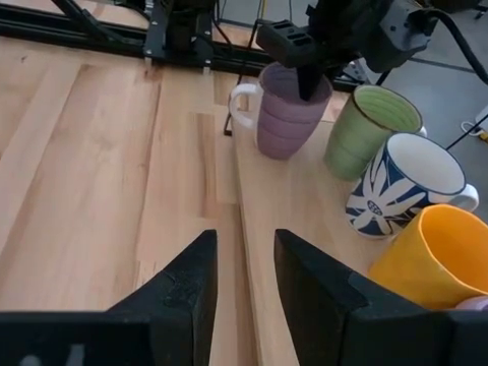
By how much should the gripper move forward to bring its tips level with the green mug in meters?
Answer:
Roughly 0.274 metres.
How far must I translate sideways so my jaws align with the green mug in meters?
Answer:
Close to 0.160 metres right.
